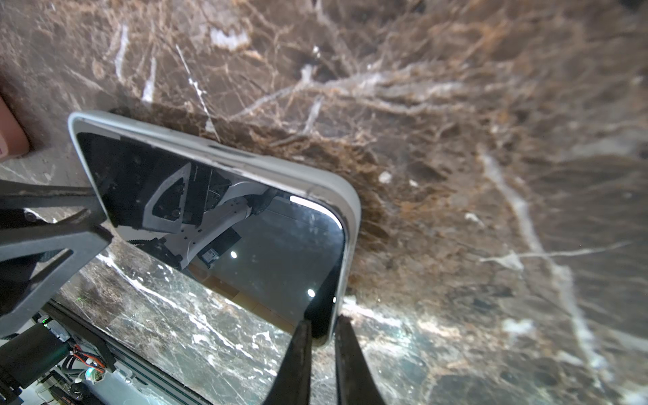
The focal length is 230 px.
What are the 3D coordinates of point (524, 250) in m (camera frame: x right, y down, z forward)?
(0.061, 0.014, 0.068)

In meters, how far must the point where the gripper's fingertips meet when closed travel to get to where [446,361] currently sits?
0.056

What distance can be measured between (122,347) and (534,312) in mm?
424

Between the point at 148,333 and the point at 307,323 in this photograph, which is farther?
the point at 148,333

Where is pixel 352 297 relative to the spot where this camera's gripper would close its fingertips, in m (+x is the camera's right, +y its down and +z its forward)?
(0.014, -0.009, 0.009)

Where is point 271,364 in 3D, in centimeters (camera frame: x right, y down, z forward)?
(-3.7, 10.7, 15.8)

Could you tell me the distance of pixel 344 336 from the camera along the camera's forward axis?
0.260 feet

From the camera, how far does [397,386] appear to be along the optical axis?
117 mm

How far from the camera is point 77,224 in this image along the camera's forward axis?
11.9 centimetres

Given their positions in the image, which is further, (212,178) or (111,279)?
(111,279)

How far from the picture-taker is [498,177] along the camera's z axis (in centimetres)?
6.3

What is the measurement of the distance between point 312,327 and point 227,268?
48mm

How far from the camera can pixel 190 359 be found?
0.218 metres

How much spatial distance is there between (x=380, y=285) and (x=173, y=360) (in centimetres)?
26.5

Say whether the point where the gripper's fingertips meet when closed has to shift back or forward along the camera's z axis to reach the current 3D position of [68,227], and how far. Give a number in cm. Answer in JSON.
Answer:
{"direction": "forward", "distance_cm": 2.3}

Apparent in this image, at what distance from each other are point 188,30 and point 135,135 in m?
0.046

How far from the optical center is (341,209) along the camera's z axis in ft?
0.237

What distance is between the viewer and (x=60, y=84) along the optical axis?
0.120 metres

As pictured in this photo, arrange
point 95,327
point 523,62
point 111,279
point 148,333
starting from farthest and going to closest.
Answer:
point 95,327 > point 148,333 > point 111,279 > point 523,62

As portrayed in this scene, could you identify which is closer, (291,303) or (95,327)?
(291,303)

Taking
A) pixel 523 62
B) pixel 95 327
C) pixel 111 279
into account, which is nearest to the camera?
pixel 523 62

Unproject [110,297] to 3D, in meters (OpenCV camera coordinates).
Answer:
(-0.221, 0.094, 0.233)

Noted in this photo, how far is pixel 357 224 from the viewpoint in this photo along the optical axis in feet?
0.264

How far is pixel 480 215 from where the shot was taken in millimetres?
69

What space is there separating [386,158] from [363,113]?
0.049 feet

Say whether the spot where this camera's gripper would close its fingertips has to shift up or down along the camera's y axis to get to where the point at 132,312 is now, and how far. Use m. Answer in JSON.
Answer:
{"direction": "down", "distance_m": 0.054}
